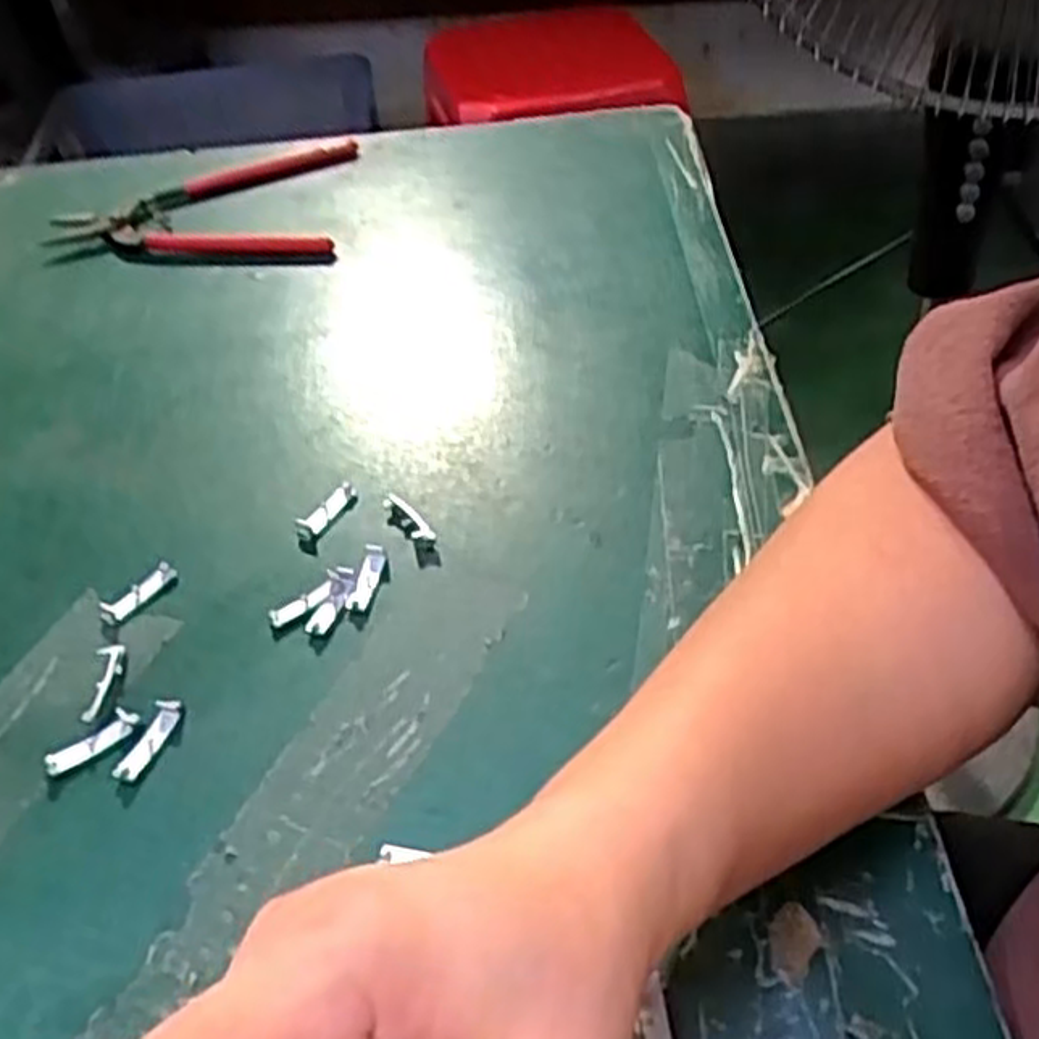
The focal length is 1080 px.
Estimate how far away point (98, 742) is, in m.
0.341
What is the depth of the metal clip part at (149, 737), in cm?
34.5
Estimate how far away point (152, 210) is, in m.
0.574
